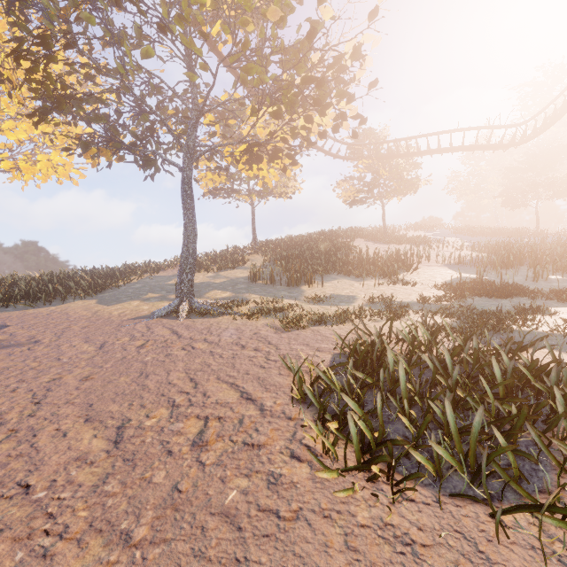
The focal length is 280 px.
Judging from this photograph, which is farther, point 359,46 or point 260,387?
point 359,46

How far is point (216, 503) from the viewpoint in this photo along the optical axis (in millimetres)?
2998

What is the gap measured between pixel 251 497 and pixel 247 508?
14 centimetres

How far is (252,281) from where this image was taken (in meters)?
18.6

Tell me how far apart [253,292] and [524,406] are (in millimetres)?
12809

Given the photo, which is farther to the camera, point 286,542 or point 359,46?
point 359,46

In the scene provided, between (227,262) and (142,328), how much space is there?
13.5 m

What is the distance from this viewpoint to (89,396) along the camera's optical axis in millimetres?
5348

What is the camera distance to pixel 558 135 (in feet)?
160

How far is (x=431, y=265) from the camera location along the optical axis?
2025cm

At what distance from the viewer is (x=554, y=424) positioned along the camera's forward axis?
384 cm

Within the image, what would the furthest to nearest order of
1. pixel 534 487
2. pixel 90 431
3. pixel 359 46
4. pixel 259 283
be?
pixel 259 283 > pixel 359 46 > pixel 90 431 > pixel 534 487

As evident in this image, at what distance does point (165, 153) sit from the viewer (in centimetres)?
1850

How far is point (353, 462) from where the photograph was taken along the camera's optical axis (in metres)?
3.57

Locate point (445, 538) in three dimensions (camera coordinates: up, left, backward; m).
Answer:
(-2.35, -1.49, -2.62)

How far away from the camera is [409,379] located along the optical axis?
546cm

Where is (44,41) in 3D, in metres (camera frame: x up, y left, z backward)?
(8.29, 8.17, -9.70)

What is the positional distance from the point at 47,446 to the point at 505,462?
19.9 feet

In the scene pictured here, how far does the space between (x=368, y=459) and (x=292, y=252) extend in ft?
74.9

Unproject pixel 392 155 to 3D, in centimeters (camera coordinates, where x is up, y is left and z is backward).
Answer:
(1245, -1056, -2758)

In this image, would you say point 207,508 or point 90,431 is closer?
point 207,508

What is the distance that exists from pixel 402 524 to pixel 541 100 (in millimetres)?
64410

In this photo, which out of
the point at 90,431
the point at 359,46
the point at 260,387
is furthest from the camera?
the point at 359,46
